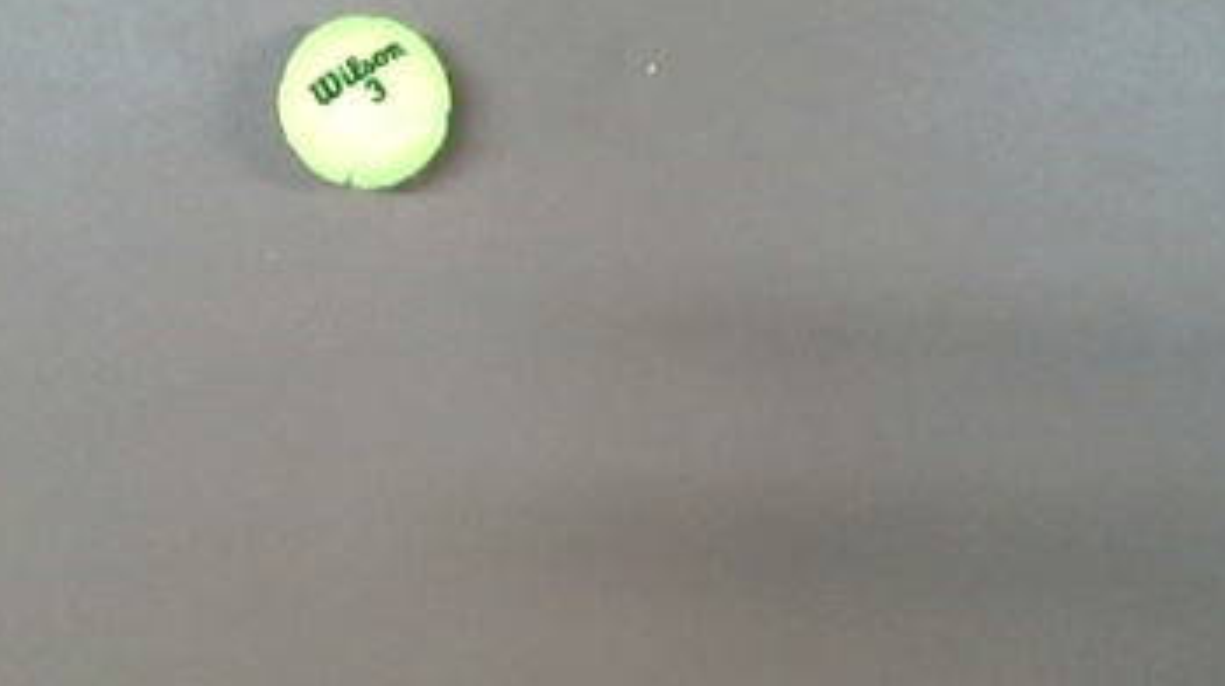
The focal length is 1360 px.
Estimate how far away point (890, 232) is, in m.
0.60
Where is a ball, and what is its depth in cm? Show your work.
Position in the image: (362, 85)
Endpoints: (364, 15), (364, 187)
Size in the image = 187 - 15 = 172 px
Actual size ≈ 6.7 cm
Distance = focal length * actual size / size in the image = 1360 * 6.7 / 172 = 53.0 cm
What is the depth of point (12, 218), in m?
0.59
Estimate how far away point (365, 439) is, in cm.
61.1
